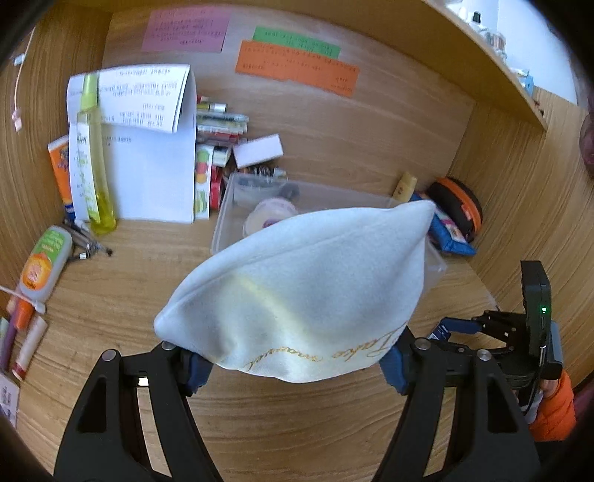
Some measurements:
From the viewpoint of this photo, point column 339, row 345 is 70 mm away.
In terms of distance to the camera, between point column 388, row 317 and point column 141, row 183 the larger belongs to point column 141, row 183.
The vector from point column 149, row 137 to point column 339, row 345 has a length of 295 mm.
In camera coordinates, point column 364, row 198 has a depth of 338 mm.
By my estimate, point column 149, row 137 is 217 mm from the camera.
